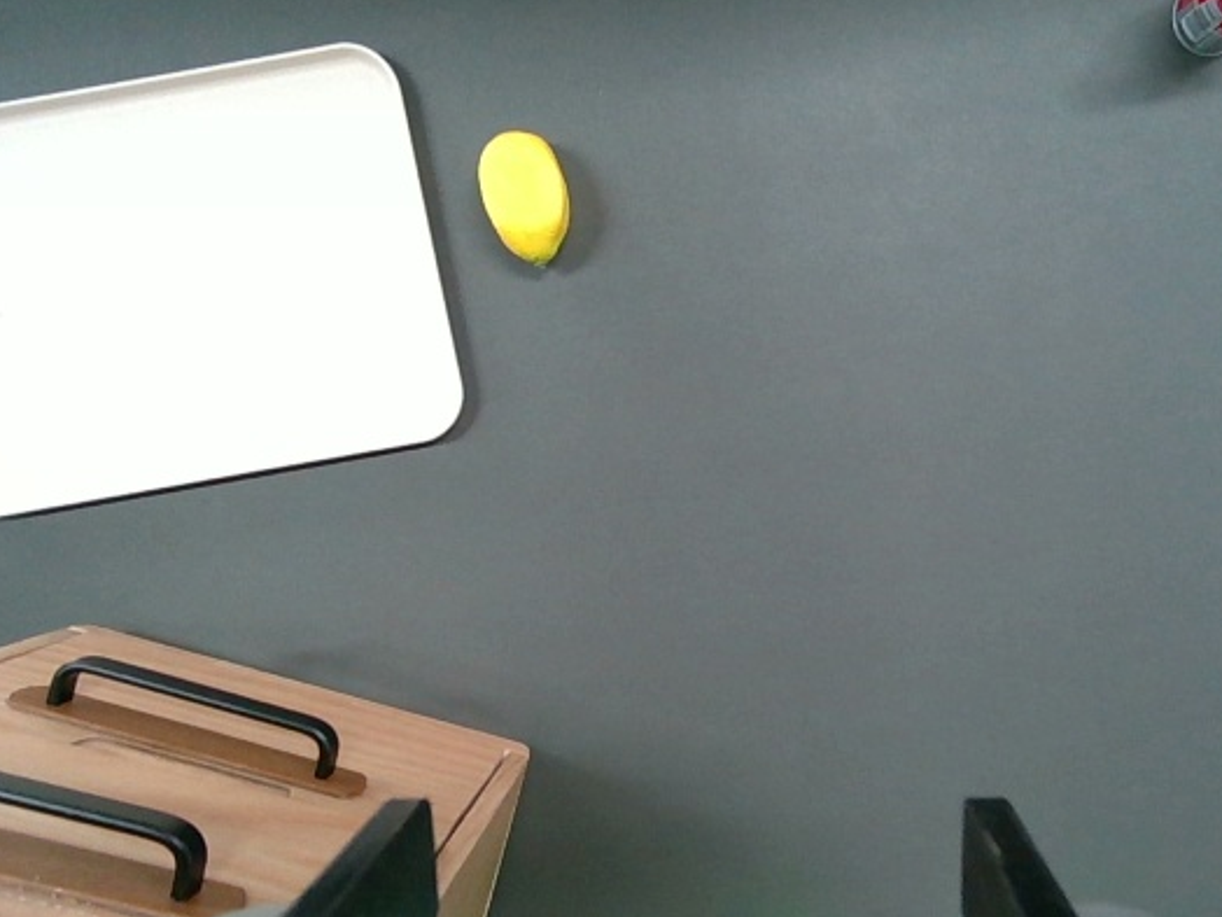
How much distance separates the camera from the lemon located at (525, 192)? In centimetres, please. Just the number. 57.4
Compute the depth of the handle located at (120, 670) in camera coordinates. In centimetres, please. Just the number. 52.9
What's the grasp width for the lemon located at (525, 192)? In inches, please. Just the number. 2.1
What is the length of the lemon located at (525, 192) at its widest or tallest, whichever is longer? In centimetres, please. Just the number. 8.2
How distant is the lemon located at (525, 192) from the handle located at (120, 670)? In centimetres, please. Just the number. 38.1
